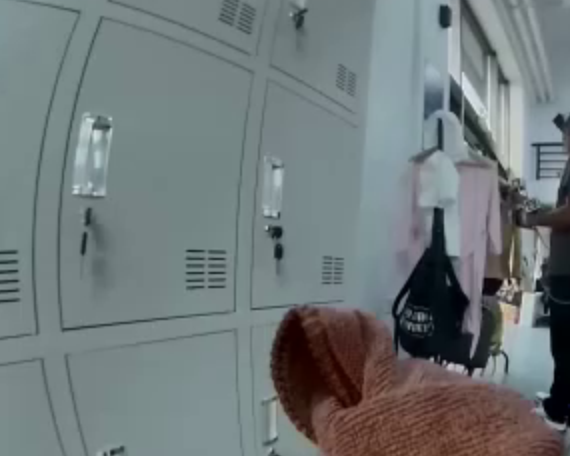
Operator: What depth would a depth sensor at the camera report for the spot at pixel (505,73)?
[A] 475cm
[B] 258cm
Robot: [A]
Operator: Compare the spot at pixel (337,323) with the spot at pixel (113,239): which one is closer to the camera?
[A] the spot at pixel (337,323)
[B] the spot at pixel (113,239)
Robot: [A]
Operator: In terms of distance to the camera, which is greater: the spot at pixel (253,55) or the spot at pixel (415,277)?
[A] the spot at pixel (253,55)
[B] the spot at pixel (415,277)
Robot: [B]
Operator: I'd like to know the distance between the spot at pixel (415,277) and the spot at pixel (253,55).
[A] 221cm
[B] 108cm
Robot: [B]
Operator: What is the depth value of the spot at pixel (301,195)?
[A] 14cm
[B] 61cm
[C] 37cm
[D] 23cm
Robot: [B]
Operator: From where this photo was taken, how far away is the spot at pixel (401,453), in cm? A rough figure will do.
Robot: 5cm.
